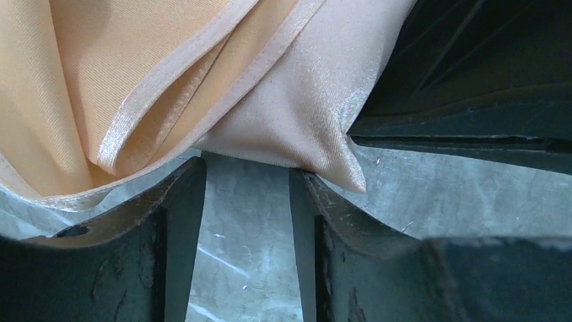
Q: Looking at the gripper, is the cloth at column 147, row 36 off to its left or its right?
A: left
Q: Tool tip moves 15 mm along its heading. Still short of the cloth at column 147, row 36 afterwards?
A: yep
